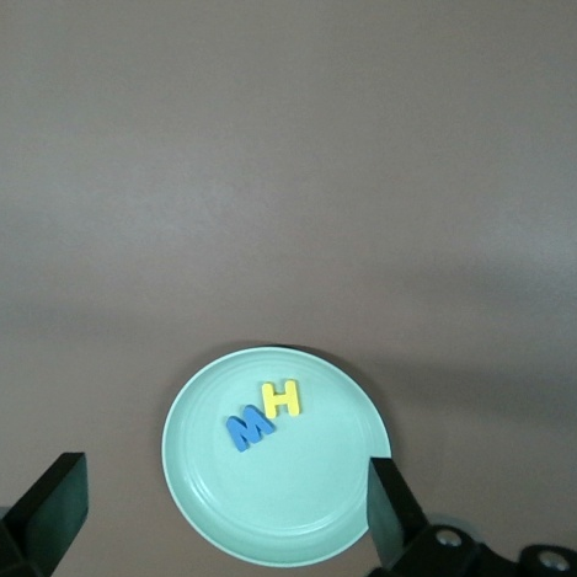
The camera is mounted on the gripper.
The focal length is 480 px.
My fingers vs the mint green plate at 283,501: how far apart, left to right? Answer: right by 33 mm
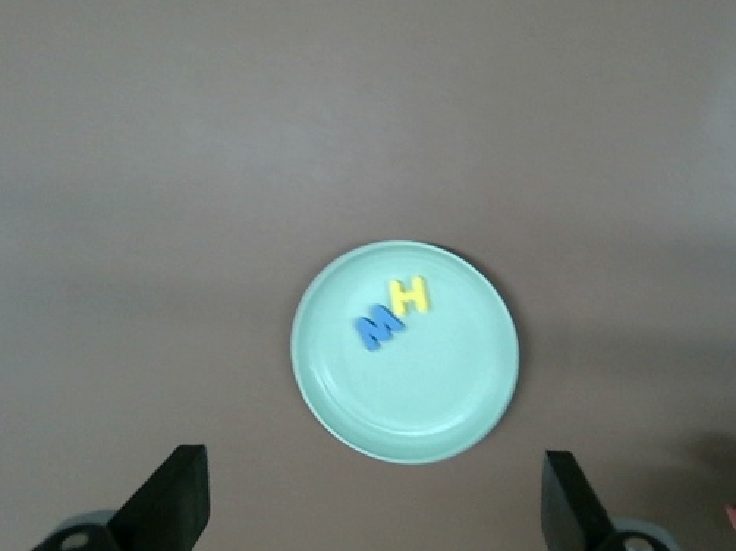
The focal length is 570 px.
My fingers vs the mint green plate at 412,400: how far apart, left to right? Answer: right by 10 mm
